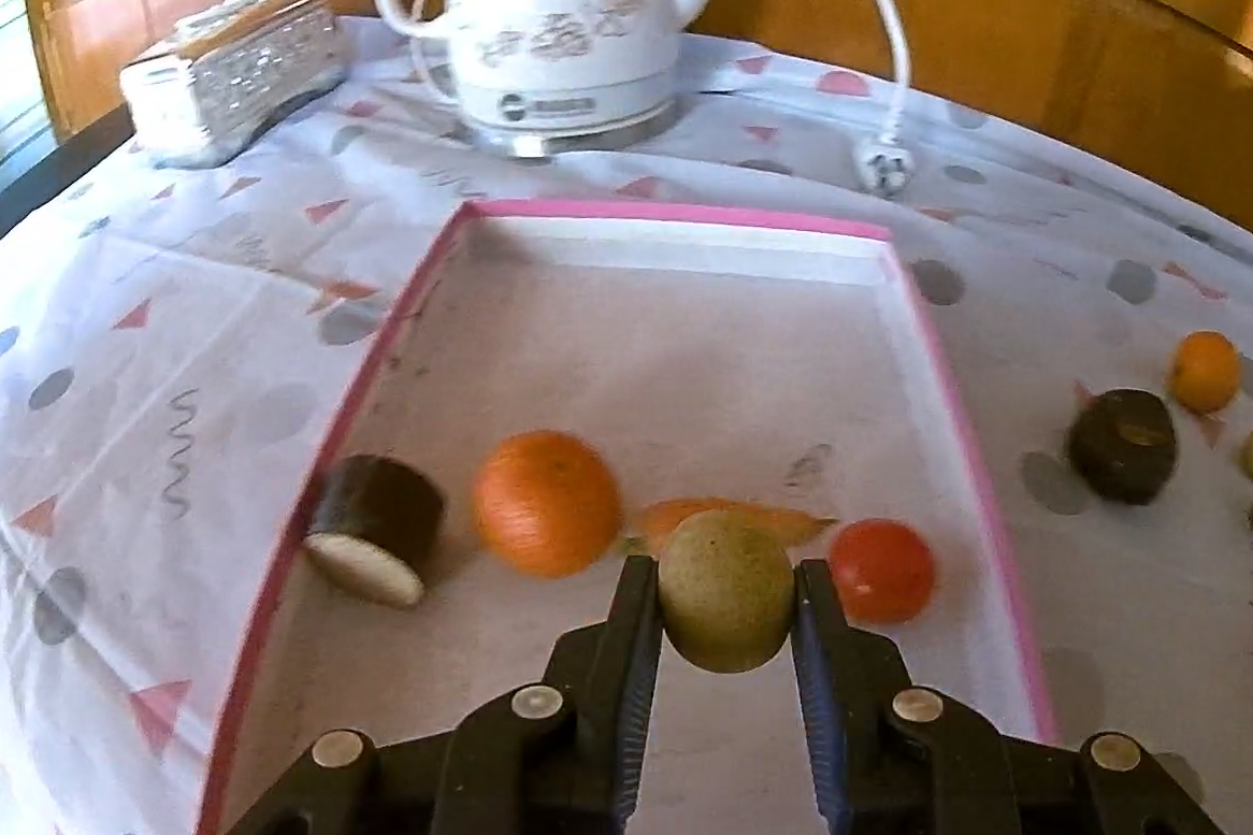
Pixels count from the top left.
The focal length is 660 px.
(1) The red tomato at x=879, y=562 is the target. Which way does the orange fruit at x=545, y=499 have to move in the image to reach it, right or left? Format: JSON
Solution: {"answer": "right"}
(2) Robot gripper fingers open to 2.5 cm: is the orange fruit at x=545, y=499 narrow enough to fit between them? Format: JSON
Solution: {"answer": false}
